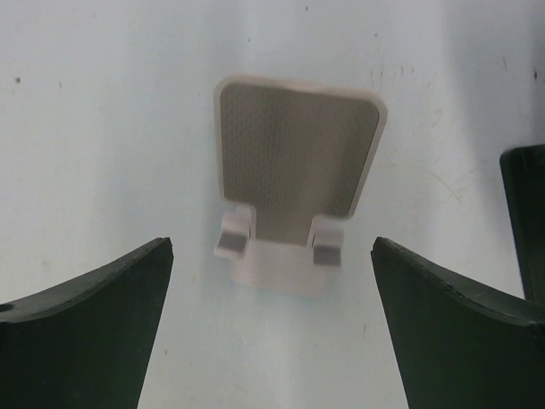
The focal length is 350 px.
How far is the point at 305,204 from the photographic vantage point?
6.63 inches

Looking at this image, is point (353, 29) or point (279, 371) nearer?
point (279, 371)

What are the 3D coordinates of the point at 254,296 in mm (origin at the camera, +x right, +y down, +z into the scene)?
(-12, 62, 236)

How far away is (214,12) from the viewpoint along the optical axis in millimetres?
256

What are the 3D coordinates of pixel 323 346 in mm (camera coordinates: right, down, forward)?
(34, 94, 231)

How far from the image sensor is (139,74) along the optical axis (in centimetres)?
25.4

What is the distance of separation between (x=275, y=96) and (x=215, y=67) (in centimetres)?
14.4

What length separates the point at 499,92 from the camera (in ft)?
0.80

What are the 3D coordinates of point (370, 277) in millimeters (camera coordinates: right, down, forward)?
(66, 49, 234)

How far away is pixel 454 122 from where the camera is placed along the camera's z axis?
242 millimetres

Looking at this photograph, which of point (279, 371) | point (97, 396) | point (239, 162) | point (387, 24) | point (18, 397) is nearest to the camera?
point (18, 397)

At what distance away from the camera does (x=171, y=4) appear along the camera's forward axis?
0.847 ft

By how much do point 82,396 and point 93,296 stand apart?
0.02m

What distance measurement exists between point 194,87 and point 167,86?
20 millimetres

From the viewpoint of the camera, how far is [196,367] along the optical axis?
0.23 m

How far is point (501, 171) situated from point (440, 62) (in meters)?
0.09

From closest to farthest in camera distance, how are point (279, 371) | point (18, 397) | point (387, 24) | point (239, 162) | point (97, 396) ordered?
point (18, 397) < point (97, 396) < point (239, 162) < point (279, 371) < point (387, 24)

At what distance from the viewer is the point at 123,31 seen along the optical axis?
0.845 ft

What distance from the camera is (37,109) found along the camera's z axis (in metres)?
0.26

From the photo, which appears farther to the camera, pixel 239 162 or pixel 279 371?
pixel 279 371

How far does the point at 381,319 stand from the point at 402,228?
62 mm

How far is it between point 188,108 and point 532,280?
259 mm
